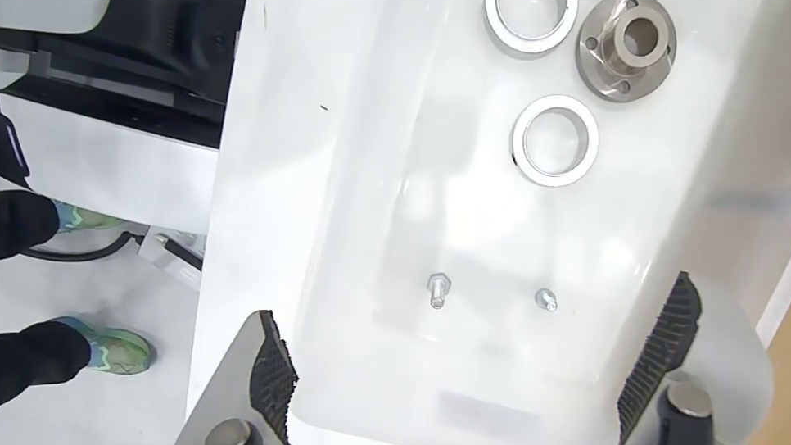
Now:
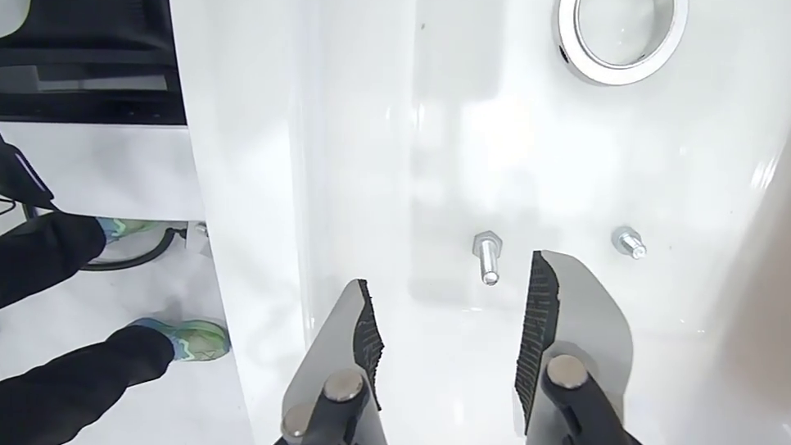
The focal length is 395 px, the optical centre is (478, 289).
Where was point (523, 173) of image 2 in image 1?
[473, 234]
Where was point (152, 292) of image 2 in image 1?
[85, 292]
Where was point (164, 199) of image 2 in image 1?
[138, 201]
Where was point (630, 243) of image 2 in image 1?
[547, 302]
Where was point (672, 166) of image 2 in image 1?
[581, 249]
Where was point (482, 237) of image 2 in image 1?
[436, 276]
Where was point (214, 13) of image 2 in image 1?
[270, 76]
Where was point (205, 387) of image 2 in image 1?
[110, 403]
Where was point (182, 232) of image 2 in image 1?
[138, 238]
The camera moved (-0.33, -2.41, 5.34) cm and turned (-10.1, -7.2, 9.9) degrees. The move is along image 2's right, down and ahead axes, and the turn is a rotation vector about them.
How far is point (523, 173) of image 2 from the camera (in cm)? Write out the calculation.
Same point in image 1: (473, 234)
Lens distortion: small
Without the rotation = (473, 234) rotated by (10.1, 7.2, -9.9) degrees = (507, 158)
Disparity in x = 507 − 523 = -16 px
Pixels from centre = 507 − 478 = 29 px
Depth = (focal length × move right − pixels from centre × move ahead) ÷ disparity = (395 × (-0.33) − 29 × 5.34) ÷ (-16) = (-130.35 − 154.86) ÷ (-16) = -285.21 ÷ (-16) = 17.8 cm
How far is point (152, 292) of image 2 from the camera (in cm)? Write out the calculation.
Same point in image 1: (85, 292)
Lens distortion: too large to triangulate
Depth by eye ≈ 102.6 cm
